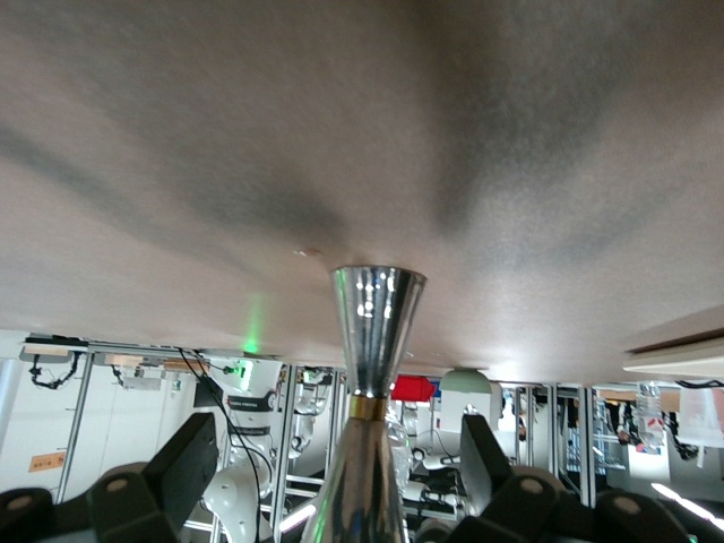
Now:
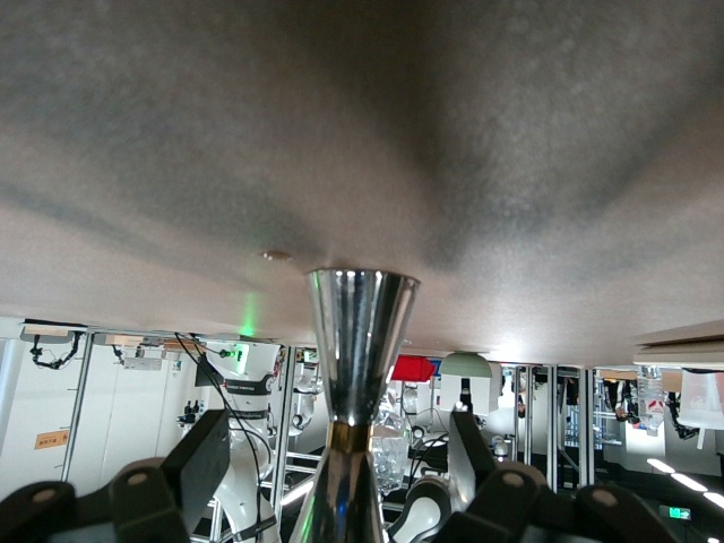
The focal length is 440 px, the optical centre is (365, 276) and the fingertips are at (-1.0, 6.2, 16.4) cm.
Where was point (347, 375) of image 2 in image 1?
[366, 354]
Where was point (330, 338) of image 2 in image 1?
[352, 324]
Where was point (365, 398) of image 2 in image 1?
[381, 375]
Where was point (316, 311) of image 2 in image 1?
[337, 304]
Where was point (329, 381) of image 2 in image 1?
[350, 361]
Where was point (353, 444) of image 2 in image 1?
[371, 413]
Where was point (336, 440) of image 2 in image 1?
[356, 411]
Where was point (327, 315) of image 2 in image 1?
[348, 305]
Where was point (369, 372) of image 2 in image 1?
[385, 353]
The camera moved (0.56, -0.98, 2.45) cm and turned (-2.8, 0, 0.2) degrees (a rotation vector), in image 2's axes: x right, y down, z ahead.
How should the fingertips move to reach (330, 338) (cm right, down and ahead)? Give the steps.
In image 1: (352, 324)
Lens distortion: small
With the camera's turn undone = (352, 324) rotated by (2.8, 0, -0.2) degrees = (352, 302)
Parallax in y = 302 − 338 = -36 px
Pixels from centre = 302 − 276 = 26 px
Depth = (focal length × move down − pixels from centre × move ahead) / parallax = (440 × (-0.98) − 26 × 2.45) / (-36) = (-431.2 − 63.7) / (-36) = -494.9 / (-36) = 13.7 cm
Right of the camera = (x − centre x) × depth / focal length = (330 − 365) × 13.7 / 440 = -1.1 cm
Down from the camera = (y − centre y) × depth / focal length = (338 − 276) × 13.7 / 440 = 1.9 cm
Offset = (right, down, depth) − fingertips = (-1.1, 1.9, 13.7) − (-1.0, 6.2, 16.4) = (-0.1, -4.3, -2.7) cm
Is that point where the fingertips would close? no
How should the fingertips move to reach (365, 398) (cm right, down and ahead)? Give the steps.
In image 1: (381, 375)
Lens distortion: small
With the camera's turn undone = (381, 375) rotated by (2.8, 0, -0.2) degrees = (381, 353)
Parallax in y = 353 − 398 = -45 px
Pixels from centre = 353 − 276 = 77 px
Depth = (focal length × move down − pixels from centre × move ahead) / parallax = (440 × (-0.98) − 77 × 2.45) / (-45) = (-431.2 − 188.65) / (-45) = -619.85 / (-45) = 13.8 cm
Right of the camera = (x − centre x) × depth / focal length = (365 − 365) × 13.8 / 440 = 0.0 cm
Down from the camera = (y − centre y) × depth / focal length = (398 − 276) × 13.8 / 440 = 3.8 cm
Offset = (right, down, depth) − fingertips = (0.0, 3.8, 13.8) − (-1.0, 6.2, 16.4) = (1.0, -2.4, -2.6) cm
Is that point where the fingertips would close? no
